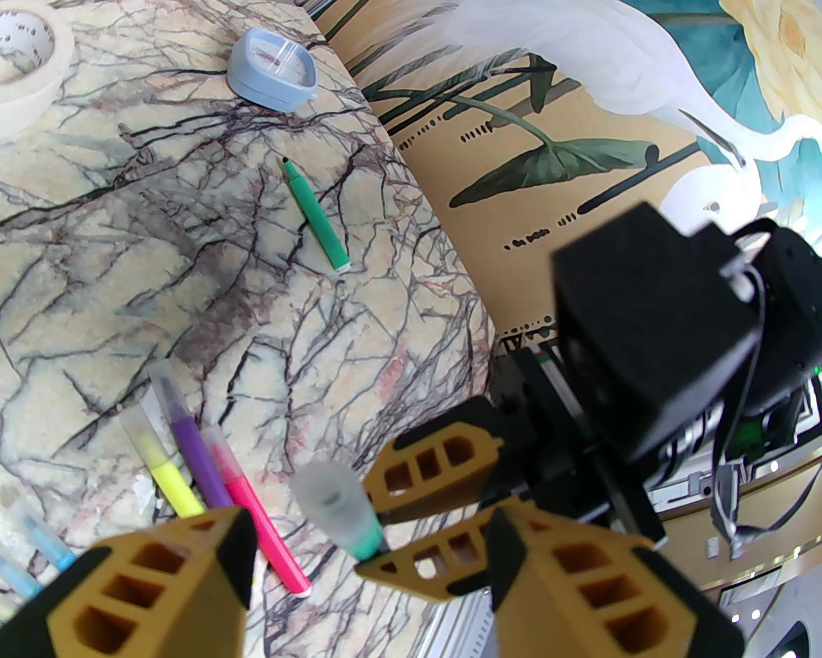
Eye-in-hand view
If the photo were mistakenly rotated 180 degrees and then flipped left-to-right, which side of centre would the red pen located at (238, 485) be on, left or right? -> left
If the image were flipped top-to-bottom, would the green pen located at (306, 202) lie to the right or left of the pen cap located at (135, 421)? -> right
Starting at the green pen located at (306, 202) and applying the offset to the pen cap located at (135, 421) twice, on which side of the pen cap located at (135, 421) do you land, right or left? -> left
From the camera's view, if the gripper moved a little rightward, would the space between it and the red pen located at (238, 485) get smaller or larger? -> larger
